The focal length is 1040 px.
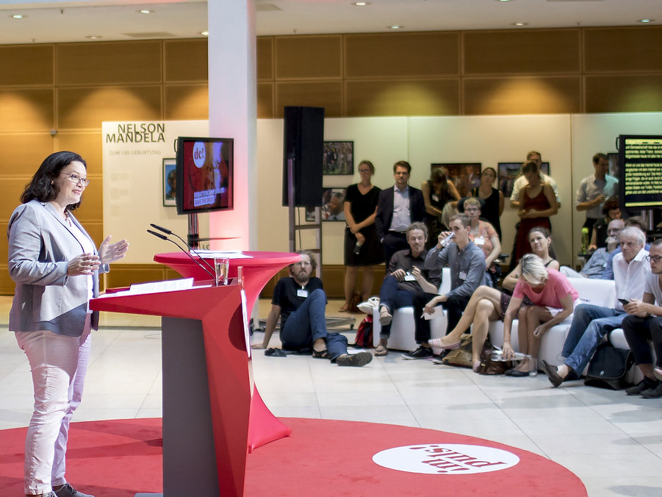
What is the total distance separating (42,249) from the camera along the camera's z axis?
14.8 feet

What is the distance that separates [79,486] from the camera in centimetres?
514

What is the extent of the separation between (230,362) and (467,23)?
9174 mm

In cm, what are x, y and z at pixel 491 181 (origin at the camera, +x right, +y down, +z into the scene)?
(193, -82, 1274)

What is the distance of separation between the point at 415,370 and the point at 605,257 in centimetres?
236

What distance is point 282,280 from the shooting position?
31.9ft

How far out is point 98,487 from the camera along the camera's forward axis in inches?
203

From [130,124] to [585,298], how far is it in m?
5.72

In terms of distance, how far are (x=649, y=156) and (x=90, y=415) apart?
5.81 m

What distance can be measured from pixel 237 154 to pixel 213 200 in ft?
4.25

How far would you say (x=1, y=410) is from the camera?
7.02m

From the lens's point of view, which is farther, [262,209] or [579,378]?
[262,209]

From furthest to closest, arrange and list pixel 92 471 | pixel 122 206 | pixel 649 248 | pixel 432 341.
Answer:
1. pixel 122 206
2. pixel 432 341
3. pixel 649 248
4. pixel 92 471

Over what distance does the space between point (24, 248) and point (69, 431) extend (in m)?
2.28

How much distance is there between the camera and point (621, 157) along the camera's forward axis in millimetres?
9600

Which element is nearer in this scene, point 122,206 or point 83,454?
point 83,454

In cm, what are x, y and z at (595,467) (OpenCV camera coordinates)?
(136, 113, 558)

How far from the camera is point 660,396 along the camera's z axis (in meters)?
7.51

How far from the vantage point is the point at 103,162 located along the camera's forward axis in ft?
39.3

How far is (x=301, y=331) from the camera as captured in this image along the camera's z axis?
30.8ft

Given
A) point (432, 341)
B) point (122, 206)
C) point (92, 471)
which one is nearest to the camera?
point (92, 471)

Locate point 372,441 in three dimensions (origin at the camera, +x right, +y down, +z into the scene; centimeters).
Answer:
(23, 111, 613)

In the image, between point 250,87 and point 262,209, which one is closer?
point 250,87
